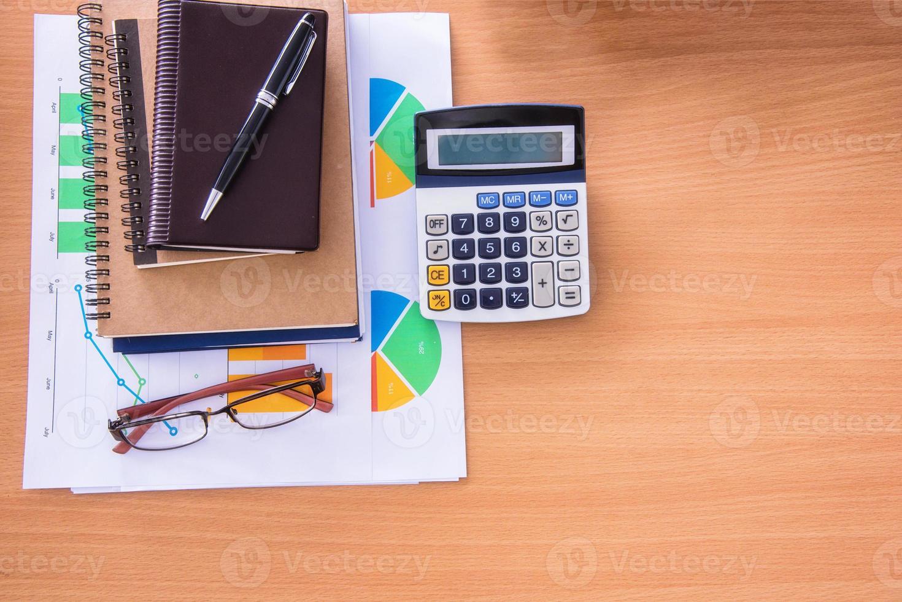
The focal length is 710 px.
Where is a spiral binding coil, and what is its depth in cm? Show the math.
Location: (126, 142)
Endpoints: (115, 34), (136, 250)
Apparent size = √((136 - 115)² + (250 - 34)²) = 217 px
True size ≈ 13.5 cm
Distance = focal length × true size / apparent size = 710 × 13.5 / 217 = 44.2 cm
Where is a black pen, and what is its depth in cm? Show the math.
Location: (265, 103)
Endpoints: (202, 218), (312, 15)
Apparent size = √((312 - 202)² + (218 - 15)²) = 231 px
True size ≈ 13.7 cm
Distance = focal length × true size / apparent size = 710 × 13.7 / 231 = 42.1 cm
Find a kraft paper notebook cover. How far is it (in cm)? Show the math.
Location: (138, 138)
Endpoints: (124, 19), (159, 266)
Apparent size = √((159 - 124)² + (266 - 19)²) = 249 px
True size ≈ 15.5 cm
Distance = focal length × true size / apparent size = 710 × 15.5 / 249 = 44.2 cm
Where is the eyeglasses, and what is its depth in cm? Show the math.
Location: (239, 411)
Endpoints: (111, 434), (324, 386)
Apparent size = √((324 - 111)² + (434 - 386)²) = 218 px
True size ≈ 14.2 cm
Distance = focal length × true size / apparent size = 710 × 14.2 / 218 = 46.2 cm
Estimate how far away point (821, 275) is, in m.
0.474
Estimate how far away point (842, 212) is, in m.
0.477
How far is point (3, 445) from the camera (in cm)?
45.8
